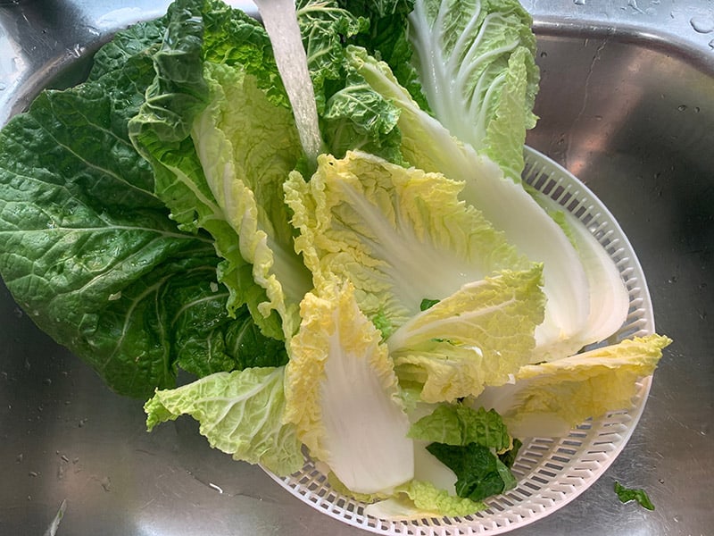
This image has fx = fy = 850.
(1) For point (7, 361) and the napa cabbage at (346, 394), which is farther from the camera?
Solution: That's point (7, 361).
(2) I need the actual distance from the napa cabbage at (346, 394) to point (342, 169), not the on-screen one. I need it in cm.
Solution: approx 14.3 centimetres
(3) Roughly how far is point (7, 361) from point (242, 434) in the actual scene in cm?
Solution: Best guess: 23.0 centimetres.
